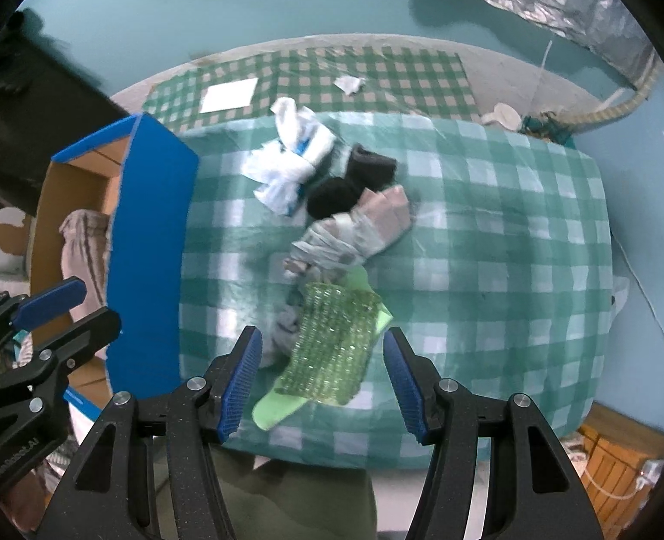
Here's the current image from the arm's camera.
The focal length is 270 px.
Prompt: From where the camera stands, is point <459, 258> or point <211, 409> closer? Tell me briefly.
Response: Closer: point <211, 409>

Prompt: quick check: point <106, 370> or point <207, 321> closer to cam? Answer in a sentence.
Response: It's point <106, 370>.

Prompt: I want to know how far point <298, 262> is from the camera. Answer in a sentence.
Response: The camera is 210 millimeters from point <298, 262>.

